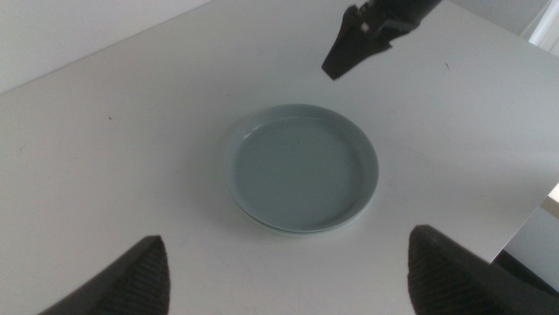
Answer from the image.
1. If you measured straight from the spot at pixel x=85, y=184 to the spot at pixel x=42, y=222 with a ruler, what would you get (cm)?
6
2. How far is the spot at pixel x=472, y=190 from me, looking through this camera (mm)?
481
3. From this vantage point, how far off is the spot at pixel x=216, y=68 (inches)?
25
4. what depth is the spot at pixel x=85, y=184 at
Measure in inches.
19
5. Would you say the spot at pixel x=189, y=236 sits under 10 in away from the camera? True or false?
False.
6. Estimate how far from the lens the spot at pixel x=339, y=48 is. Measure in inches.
16
